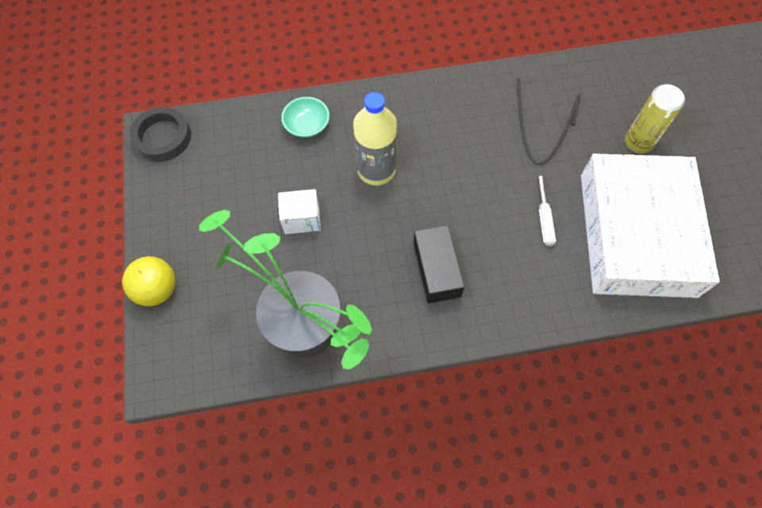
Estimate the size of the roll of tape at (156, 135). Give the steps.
True span ~ 10.3 cm
Opposite edges: (134, 147), (186, 121)
Span in pixels = sqrt((186 - 134)**2 + (147 - 121)**2) = 58 px
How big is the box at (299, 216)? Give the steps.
True span ~ 7.0 cm
Opposite edges: (297, 191), (301, 232)
Span in pixels = sqrt((301 - 297)**2 + (232 - 191)**2) = 41 px
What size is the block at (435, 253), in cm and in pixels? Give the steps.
True span ~ 11.8 cm
Opposite edges: (430, 229), (446, 299)
Span in pixels = sqrt((446 - 430)**2 + (299 - 229)**2) = 72 px
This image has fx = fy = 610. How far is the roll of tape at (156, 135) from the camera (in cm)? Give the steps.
Distance = focal length * true span / span in pixels = 610 * 10.3 / 58 = 108.3 cm
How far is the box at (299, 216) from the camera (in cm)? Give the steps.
Distance = focal length * true span / span in pixels = 610 * 7.0 / 41 = 104.1 cm
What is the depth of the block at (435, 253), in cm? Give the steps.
Distance = focal length * true span / span in pixels = 610 * 11.8 / 72 = 100.0 cm
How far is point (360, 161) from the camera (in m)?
1.034
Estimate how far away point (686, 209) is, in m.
0.979
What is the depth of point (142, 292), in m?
0.939
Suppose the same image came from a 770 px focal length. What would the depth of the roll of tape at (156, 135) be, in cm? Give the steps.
Distance = focal length * true span / span in pixels = 770 * 10.3 / 58 = 136.7 cm
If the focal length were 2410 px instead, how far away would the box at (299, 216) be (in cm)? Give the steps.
Distance = focal length * true span / span in pixels = 2410 * 7.0 / 41 = 411.5 cm
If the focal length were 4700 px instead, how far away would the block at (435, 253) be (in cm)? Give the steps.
Distance = focal length * true span / span in pixels = 4700 * 11.8 / 72 = 770.3 cm
